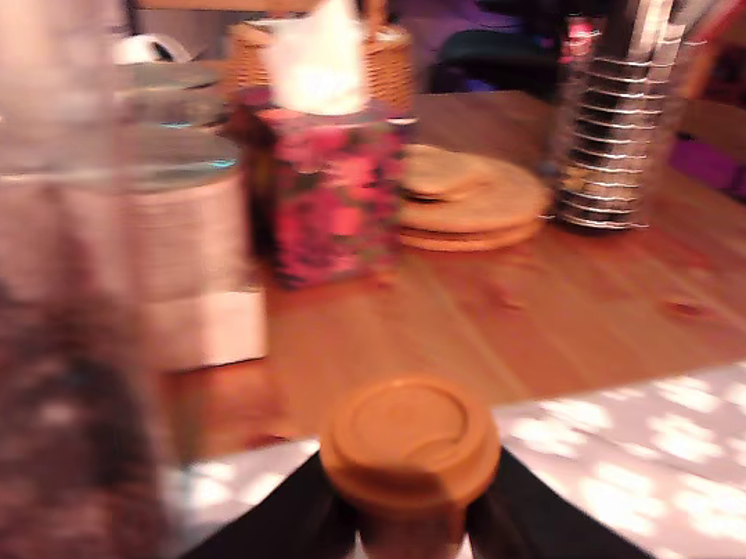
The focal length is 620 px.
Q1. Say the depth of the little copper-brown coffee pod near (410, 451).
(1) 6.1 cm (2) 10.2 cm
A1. (2) 10.2 cm

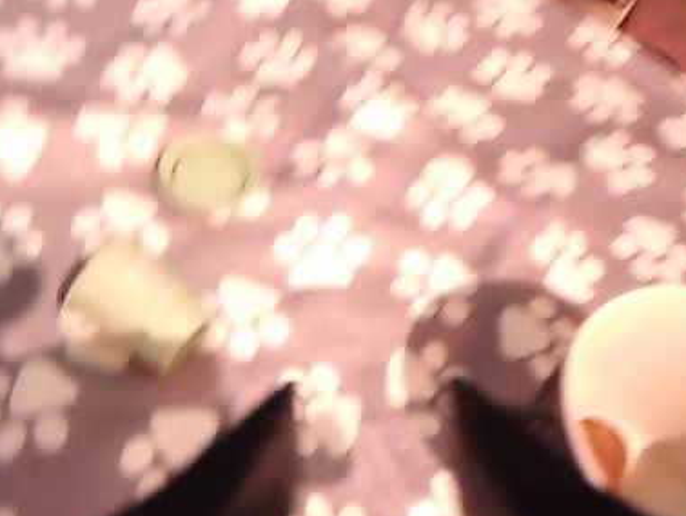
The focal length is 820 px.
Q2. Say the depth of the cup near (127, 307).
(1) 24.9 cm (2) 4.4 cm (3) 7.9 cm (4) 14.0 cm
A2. (1) 24.9 cm

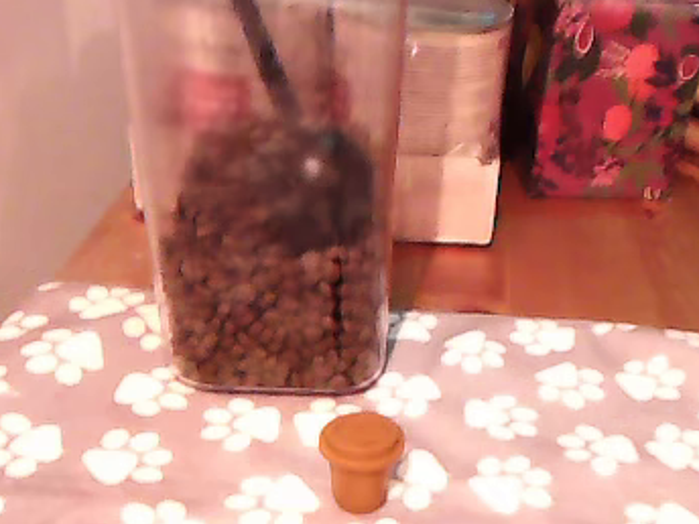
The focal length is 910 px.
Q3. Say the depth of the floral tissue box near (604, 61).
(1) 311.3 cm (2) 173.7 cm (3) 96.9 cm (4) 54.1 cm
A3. (4) 54.1 cm

